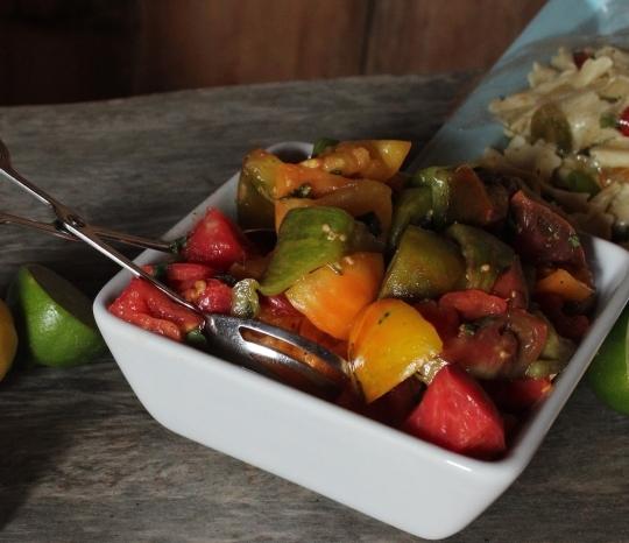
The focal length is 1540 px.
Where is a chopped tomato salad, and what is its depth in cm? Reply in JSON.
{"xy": [393, 283], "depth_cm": 57.7}
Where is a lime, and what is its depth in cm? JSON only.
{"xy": [52, 319], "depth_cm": 64.5}
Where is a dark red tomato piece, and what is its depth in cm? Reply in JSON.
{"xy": [458, 416], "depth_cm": 54.0}
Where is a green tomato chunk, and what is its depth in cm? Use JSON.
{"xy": [306, 245], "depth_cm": 57.4}
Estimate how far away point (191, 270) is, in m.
0.60
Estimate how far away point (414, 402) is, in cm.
56.6
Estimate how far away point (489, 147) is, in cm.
79.5
